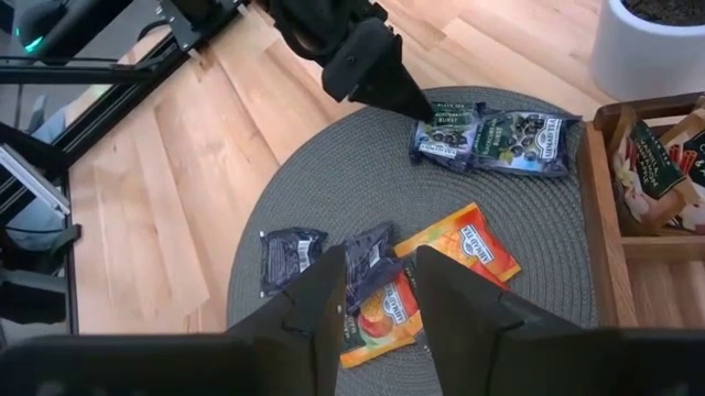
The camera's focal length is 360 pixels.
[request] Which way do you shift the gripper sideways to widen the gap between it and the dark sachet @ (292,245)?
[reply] Right.
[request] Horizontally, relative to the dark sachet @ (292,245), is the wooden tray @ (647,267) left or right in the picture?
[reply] Right.
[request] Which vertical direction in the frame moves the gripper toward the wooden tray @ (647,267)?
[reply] Down.
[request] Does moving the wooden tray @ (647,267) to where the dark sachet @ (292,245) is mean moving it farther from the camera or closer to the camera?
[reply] Farther.
